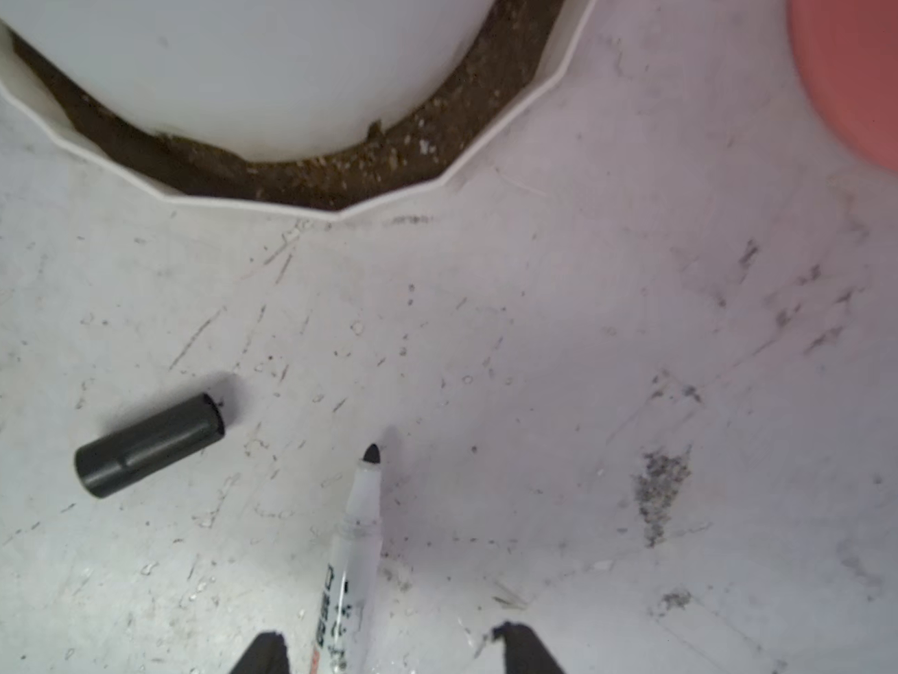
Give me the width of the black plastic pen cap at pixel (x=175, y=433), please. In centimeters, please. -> roughly 1.2 cm
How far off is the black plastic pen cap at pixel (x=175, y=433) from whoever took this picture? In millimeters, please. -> roughly 118 mm
